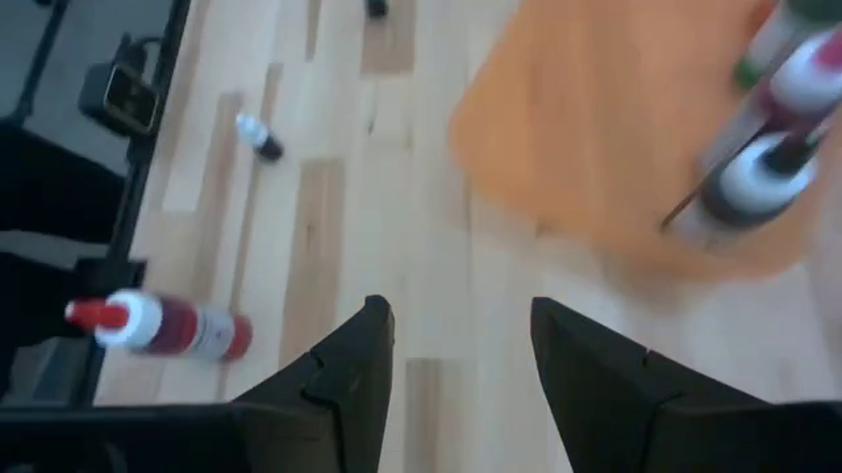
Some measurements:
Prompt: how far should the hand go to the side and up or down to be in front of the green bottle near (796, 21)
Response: 20.2 cm right, 8.8 cm up.

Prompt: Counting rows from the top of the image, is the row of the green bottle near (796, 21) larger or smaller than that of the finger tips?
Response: Smaller.

